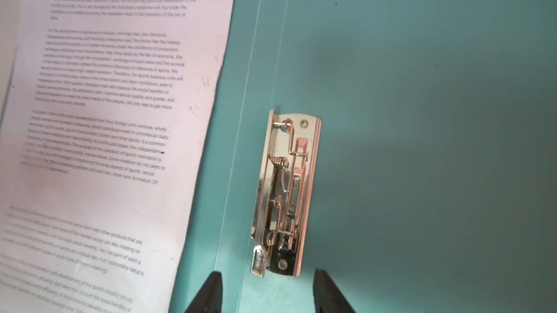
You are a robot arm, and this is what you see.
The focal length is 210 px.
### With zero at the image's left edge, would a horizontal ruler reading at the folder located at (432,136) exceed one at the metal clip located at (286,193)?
Yes

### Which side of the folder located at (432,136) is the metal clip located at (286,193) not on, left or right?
Right

